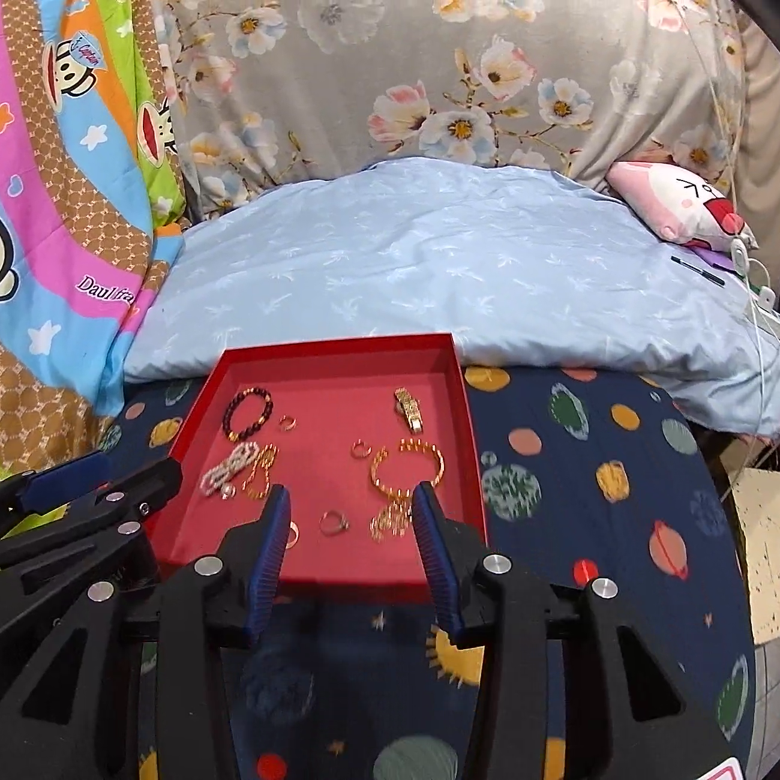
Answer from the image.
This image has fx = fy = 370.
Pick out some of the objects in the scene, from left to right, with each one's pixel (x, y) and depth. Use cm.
- red tray: [327, 396], 37.4 cm
- ring: [332, 522], 27.1 cm
- gold bangle: [410, 444], 31.2 cm

